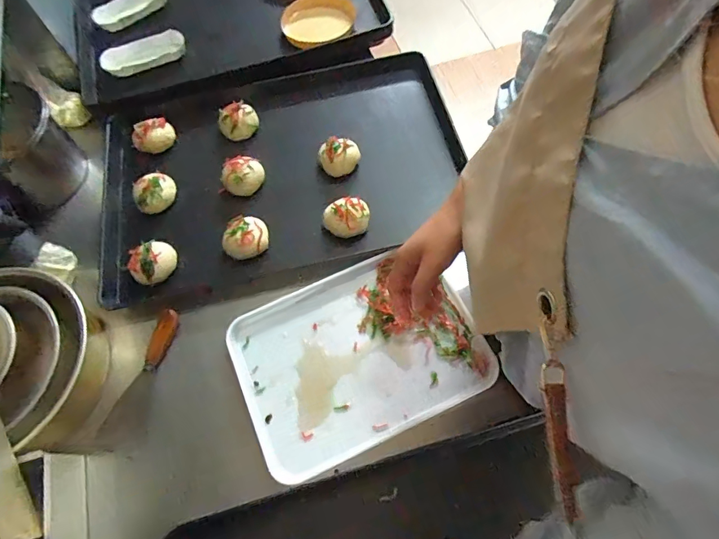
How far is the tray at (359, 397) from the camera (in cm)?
61.4
